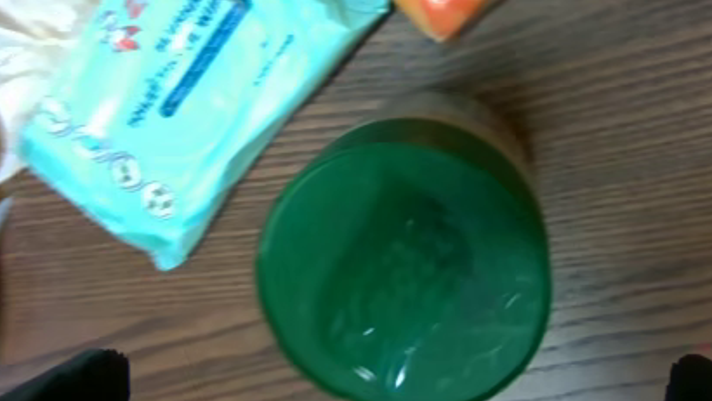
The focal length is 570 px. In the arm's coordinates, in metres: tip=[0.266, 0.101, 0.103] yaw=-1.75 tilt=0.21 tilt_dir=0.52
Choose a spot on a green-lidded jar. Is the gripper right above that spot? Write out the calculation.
Green-lidded jar: pixel (407, 266)
Spot straight below the gripper: (418, 299)
Error right in the picture ≈ -0.003 m
Error up in the picture ≈ 0.008 m
Picture right, in the arm's axes = (cos(yaw), sin(yaw)) = (cos(-1.75), sin(-1.75)) = (-0.178, -0.984)
Picture up, in the arm's axes = (-sin(yaw), cos(yaw)) = (0.984, -0.178)
Move = error right · picture right + error up · picture up = -0.003 · (-0.178, -0.984) + 0.008 · (0.984, -0.178) = (0.008, 0.002) m
Goal = tip + move = (0.266, 0.101) + (0.008, 0.002) = (0.274, 0.103) m
Distance to move = √(0.008² + 0.002²) = 0.008 m
Lined up (within 0.02 m)? 0.008 < 0.02, so yes
